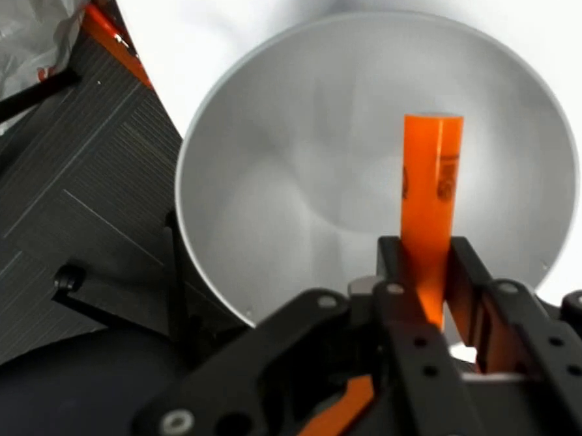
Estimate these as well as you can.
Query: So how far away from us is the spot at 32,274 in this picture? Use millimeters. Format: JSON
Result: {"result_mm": 1309}
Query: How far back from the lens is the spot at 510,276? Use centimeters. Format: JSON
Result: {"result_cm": 23.8}
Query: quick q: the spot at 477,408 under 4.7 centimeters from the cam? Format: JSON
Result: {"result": false}
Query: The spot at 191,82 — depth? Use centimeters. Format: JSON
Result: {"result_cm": 25.2}
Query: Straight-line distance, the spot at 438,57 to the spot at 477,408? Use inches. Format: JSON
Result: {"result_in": 6.6}
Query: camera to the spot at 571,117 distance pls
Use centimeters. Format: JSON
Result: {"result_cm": 24.0}
